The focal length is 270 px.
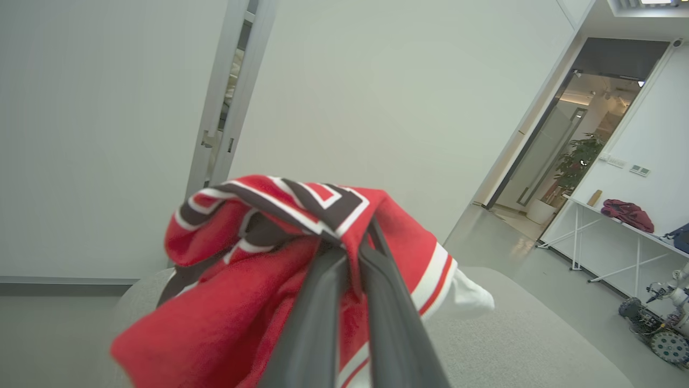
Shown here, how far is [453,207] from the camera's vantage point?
1127 millimetres

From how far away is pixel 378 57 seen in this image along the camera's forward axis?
665 millimetres

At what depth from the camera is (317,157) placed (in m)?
0.736

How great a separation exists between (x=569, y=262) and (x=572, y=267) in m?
0.105

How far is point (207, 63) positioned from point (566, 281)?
11.132 feet

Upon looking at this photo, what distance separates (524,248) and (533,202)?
132.5cm

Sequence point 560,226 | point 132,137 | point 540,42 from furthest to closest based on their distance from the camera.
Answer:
point 560,226 > point 540,42 > point 132,137

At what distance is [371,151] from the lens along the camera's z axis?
80.4 cm

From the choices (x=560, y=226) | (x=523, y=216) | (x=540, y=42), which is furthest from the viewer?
(x=523, y=216)

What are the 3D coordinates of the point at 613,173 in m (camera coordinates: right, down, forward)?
(2.955, -0.212, 2.787)

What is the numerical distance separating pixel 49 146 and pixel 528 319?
1126 mm

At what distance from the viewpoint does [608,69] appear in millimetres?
3162

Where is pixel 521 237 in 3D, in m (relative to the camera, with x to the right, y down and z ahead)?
(2.334, 0.581, 3.435)

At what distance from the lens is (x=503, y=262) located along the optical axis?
7.936 feet

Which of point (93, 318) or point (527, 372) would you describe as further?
point (93, 318)

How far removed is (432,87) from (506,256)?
2.413 m

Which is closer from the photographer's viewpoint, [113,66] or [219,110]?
[113,66]

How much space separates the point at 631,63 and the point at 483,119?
12.140 feet

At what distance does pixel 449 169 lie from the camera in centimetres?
99.4

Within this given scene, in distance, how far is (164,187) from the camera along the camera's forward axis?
2.009 feet

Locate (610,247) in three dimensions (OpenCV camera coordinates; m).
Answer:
(2.776, 0.567, 2.649)

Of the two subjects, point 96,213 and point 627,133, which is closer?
point 96,213

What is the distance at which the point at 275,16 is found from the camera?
535mm
